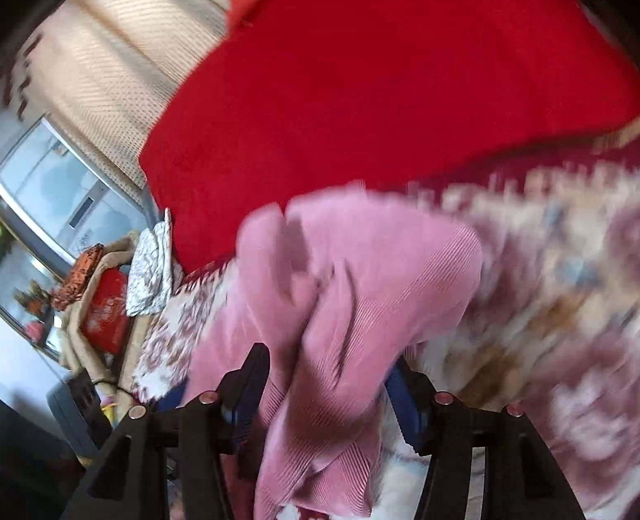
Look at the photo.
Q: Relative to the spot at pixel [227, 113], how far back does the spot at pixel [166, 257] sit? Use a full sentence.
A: The spot at pixel [166, 257] is more remote from the camera than the spot at pixel [227, 113] by 0.227 m.
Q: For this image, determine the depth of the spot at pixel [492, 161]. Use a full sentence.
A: Seen from the camera, the spot at pixel [492, 161] lies at a depth of 0.285 m.
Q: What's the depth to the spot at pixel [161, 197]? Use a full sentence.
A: Along the camera's viewing axis, the spot at pixel [161, 197] is 0.753 m out.
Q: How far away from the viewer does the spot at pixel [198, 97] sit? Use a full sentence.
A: The distance from the camera to the spot at pixel [198, 97] comes out to 0.522 m.
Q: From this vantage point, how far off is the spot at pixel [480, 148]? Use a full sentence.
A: From the lens, the spot at pixel [480, 148] is about 0.286 m away.
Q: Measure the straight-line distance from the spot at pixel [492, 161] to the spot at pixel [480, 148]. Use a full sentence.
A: The straight-line distance between the spot at pixel [492, 161] and the spot at pixel [480, 148] is 0.026 m.
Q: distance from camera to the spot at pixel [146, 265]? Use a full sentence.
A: The camera depth at the spot at pixel [146, 265] is 0.729 m.
